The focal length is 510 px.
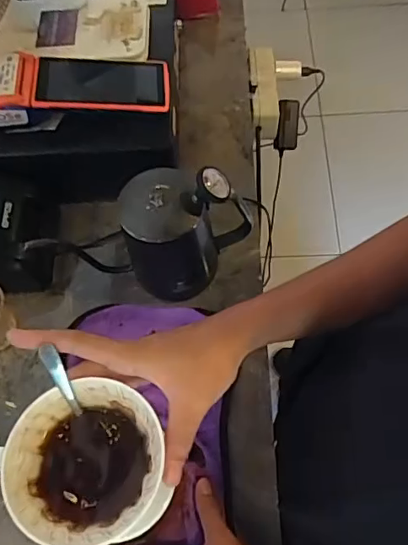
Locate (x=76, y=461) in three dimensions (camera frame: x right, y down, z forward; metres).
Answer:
(-0.094, 0.139, 0.370)

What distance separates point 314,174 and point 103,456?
1.771m

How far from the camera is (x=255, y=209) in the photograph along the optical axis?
2.143 ft

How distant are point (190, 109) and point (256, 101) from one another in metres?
0.100

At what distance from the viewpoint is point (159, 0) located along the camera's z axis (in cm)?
69.9

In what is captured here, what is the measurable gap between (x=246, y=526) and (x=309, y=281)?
0.834ft

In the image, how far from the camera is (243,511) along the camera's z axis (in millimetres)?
490

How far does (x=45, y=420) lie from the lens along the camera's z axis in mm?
378

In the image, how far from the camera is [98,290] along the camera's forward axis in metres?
0.617

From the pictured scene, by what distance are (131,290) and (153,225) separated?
0.477 ft

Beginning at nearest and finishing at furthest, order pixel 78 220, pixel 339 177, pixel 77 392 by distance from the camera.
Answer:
1. pixel 77 392
2. pixel 78 220
3. pixel 339 177

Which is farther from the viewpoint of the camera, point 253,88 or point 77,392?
point 253,88

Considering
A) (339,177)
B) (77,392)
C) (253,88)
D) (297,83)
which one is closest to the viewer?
(77,392)

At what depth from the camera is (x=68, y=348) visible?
368mm

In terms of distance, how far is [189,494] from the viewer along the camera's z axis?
1.608 ft

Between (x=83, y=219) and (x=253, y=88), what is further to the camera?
(x=253, y=88)

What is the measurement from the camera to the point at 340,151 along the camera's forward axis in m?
1.940

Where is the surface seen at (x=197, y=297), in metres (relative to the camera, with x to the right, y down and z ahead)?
(-0.007, 0.030, 0.596)

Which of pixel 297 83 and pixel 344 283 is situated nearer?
pixel 344 283

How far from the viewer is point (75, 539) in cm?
33.4

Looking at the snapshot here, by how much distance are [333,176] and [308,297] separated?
165.0 cm

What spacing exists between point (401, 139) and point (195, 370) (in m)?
1.795

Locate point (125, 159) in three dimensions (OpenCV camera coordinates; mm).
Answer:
(-95, -136, 623)
